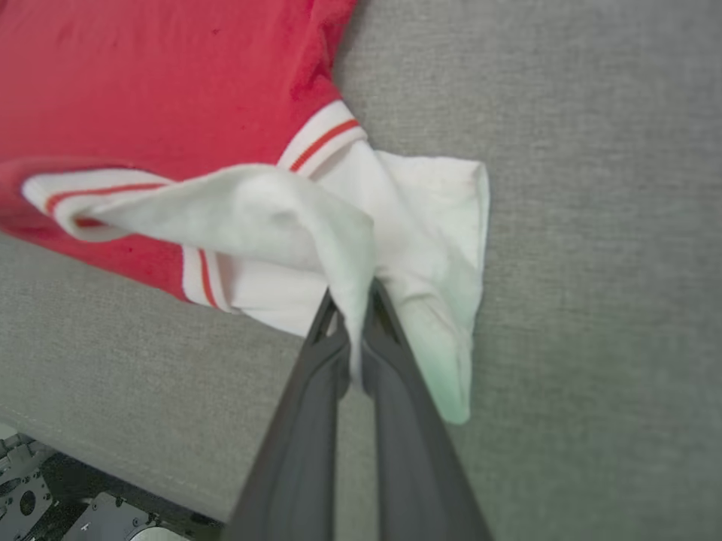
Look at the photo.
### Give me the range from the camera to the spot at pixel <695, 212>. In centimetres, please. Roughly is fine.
11 centimetres

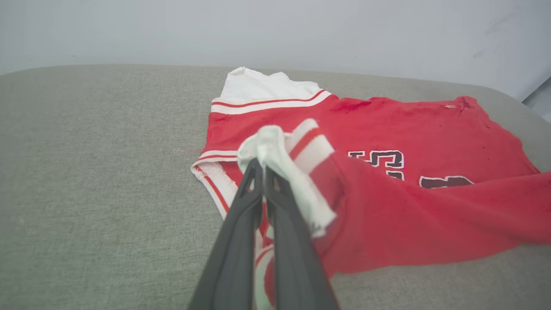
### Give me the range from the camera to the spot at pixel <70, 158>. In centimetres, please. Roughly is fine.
19 centimetres

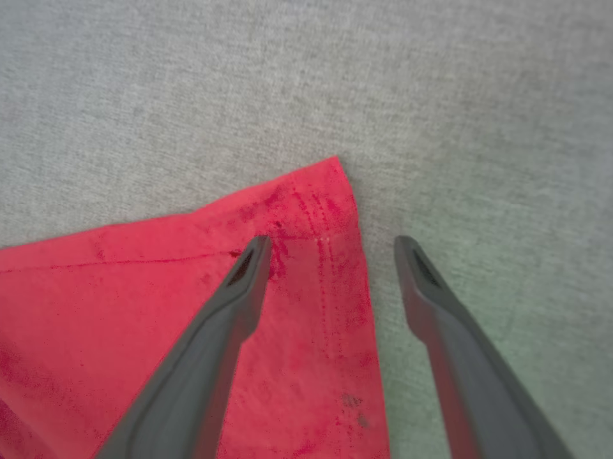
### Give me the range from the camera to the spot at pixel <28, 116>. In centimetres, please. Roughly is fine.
15 centimetres

